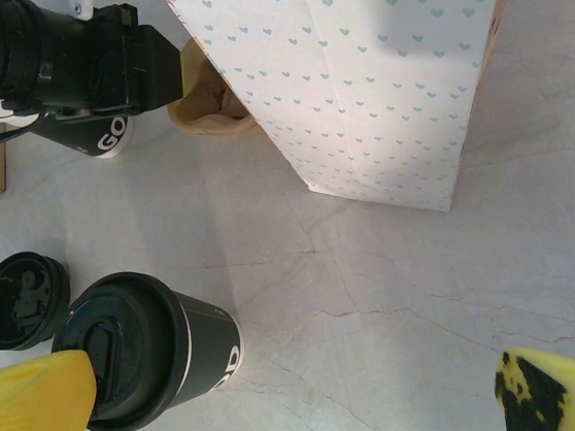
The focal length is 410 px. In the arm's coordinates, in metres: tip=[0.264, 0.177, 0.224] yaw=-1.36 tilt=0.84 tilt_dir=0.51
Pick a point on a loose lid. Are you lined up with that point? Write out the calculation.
Loose lid: pixel (23, 299)
Going straight down, the gripper lands at: (388, 362)
Error right in the image ≈ -0.342 m
Error up in the image ≈ 0.058 m
Image right, in the arm's axes = (cos(yaw), sin(yaw)) = (cos(-1.36), sin(-1.36)) = (0.209, -0.978)
Image up, in the arm's axes = (-sin(yaw), cos(yaw)) = (0.978, 0.209)
Move = error right × image right + error up × image up = -0.342 × (0.209, -0.978) + 0.058 × (0.978, 0.209) = (-0.015, 0.347) m
New position = tip + move = (0.264, 0.177) + (-0.015, 0.347) = (0.249, 0.524) m
Distance to move = √((-0.015)² + 0.347²) = 0.347 m
Lined up (within 0.02 m)? 0.347 ≥ 0.02, so no
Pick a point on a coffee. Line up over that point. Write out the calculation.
Coffee: pixel (142, 352)
Going straight down, the gripper lands at: (388, 362)
Error right in the image ≈ -0.114 m
Error up in the image ≈ 0.006 m
Image right, in the arm's axes = (cos(yaw), sin(yaw)) = (cos(-1.36), sin(-1.36)) = (0.209, -0.978)
Image up, in the arm's axes = (-sin(yaw), cos(yaw)) = (0.978, 0.209)
Move = error right × image right + error up × image up = -0.114 × (0.209, -0.978) + 0.006 × (0.978, 0.209) = (-0.018, 0.113) m
New position = tip + move = (0.264, 0.177) + (-0.018, 0.113) = (0.246, 0.290) m
Distance to move = √((-0.018)² + 0.113²) = 0.114 m
Lined up already (within 0.02 m)? 0.114 ≥ 0.02, so no
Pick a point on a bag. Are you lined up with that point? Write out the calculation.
Bag: pixel (374, 84)
Going straight down, the gripper lands at: (388, 362)
Error right in the image ≈ 0.020 m (as if seen from straight overhead; perspective puts the point's pixel left of the landing spot)
Error up in the image ≈ 0.106 m
Image right, in the arm's axes = (cos(yaw), sin(yaw)) = (cos(-1.36), sin(-1.36)) = (0.209, -0.978)
Image up, in the arm's axes = (-sin(yaw), cos(yaw)) = (0.978, 0.209)
Move = error right × image right + error up × image up = 0.020 × (0.209, -0.978) + 0.106 × (0.978, 0.209) = (0.108, 0.003) m
New position = tip + move = (0.264, 0.177) + (0.108, 0.003) = (0.372, 0.180) m
Distance to move = √(0.108² + 0.003²) = 0.108 m
Lined up (within 0.02 m)? 0.108 ≥ 0.02, so no
